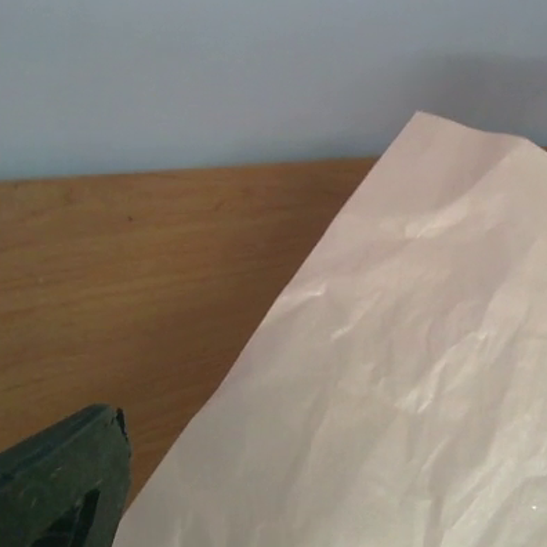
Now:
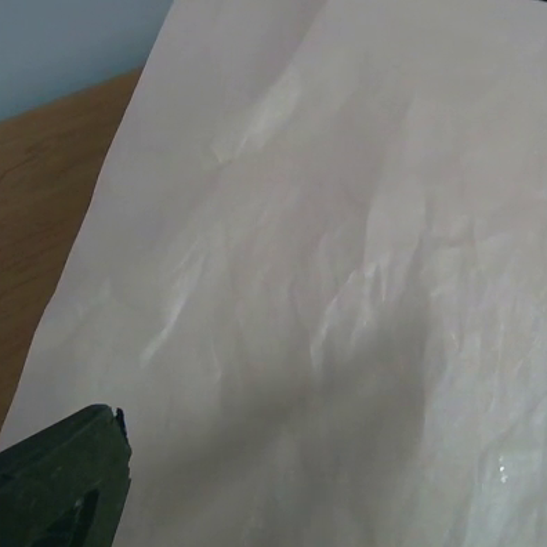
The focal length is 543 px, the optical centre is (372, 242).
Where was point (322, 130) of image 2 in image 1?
[474, 239]
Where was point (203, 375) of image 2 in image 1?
[364, 362]
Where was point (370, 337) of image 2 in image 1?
[471, 378]
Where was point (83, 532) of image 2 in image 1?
on the gripper
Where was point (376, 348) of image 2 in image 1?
[473, 386]
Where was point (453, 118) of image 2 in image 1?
out of view
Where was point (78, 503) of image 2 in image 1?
on the gripper
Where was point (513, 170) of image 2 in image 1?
out of view
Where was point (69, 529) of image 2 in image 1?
on the gripper
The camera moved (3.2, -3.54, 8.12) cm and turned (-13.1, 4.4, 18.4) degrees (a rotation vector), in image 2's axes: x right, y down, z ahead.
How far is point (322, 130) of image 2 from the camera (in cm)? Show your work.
In image 1: (474, 239)
Lens distortion: small
With the camera's turn undone = (474, 239) rotated by (13.1, -4.4, -18.4) degrees = (408, 89)
Shift in x = 408 − 322 = 86 px
Pixels from centre = 408 − 372 = 36 px
Depth = (focal length × move right − pixels from centre × move ahead) ÷ shift = (543 × 3.2 − 36 × 8.12) ÷ 86 = (1737.6 − 292.32) ÷ 86 = 1445.28 ÷ 86 = 16.8 cm
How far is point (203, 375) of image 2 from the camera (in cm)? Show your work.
In image 1: (364, 362)
Lens distortion: small
With the camera's turn undone = (364, 362) rotated by (13.1, -4.4, -18.4) degrees = (341, 241)
Shift in x = 341 − 203 = 138 px
Pixels from centre = 341 − 372 = -31 px
Depth = (focal length × move right − pixels from centre × move ahead) ÷ shift = (543 × 3.2 − (-31) × 8.12) ÷ 138 = (1737.6 − (-251.72)) ÷ 138 = 1989.32 ÷ 138 = 14.4 cm
